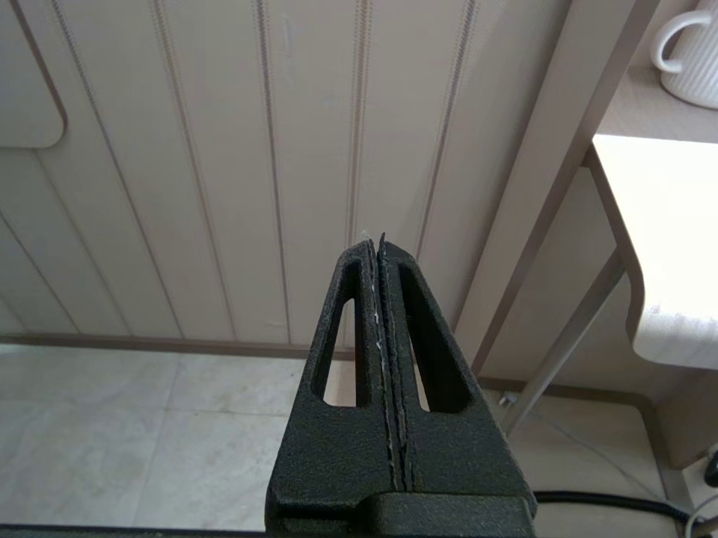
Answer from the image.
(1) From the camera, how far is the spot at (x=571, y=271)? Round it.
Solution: 83 cm.
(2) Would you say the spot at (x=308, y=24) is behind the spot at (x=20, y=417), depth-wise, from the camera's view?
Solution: No.
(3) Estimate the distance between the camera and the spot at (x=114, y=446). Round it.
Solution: 94 cm.
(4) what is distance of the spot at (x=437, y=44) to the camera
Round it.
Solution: 59 cm.
